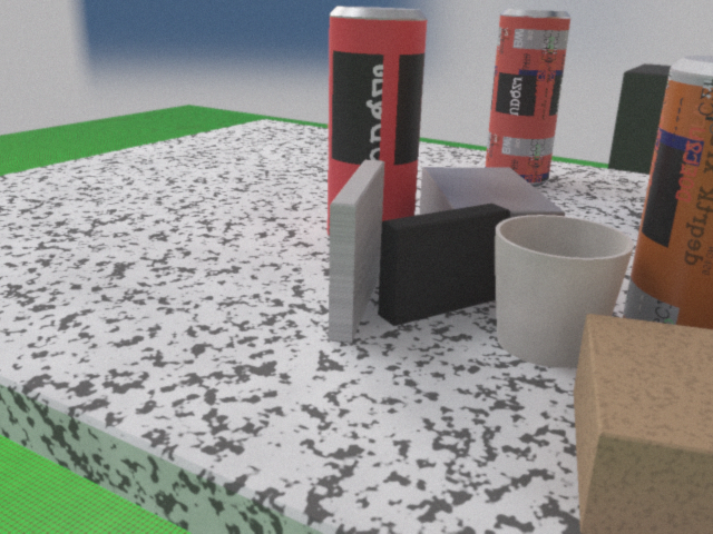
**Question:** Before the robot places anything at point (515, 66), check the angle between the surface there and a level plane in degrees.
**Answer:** 90 degrees

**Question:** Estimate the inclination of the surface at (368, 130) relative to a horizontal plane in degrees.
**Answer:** 90 degrees

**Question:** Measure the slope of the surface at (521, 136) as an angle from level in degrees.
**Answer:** 90 degrees

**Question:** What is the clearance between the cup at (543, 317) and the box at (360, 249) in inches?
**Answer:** 2.2 in

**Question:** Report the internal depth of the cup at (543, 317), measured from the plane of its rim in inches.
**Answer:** 1.8 in

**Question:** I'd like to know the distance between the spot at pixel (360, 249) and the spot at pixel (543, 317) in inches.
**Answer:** 3.2 in

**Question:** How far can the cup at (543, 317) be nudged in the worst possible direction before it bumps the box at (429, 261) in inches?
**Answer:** 0.7 in

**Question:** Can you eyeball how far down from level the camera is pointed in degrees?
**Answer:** 22 degrees

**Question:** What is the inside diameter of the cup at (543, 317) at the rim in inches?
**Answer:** 2.1 in

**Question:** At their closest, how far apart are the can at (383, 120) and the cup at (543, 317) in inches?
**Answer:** 3.8 in

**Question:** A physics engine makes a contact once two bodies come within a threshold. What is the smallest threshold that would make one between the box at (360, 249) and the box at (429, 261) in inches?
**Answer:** 0.3 in

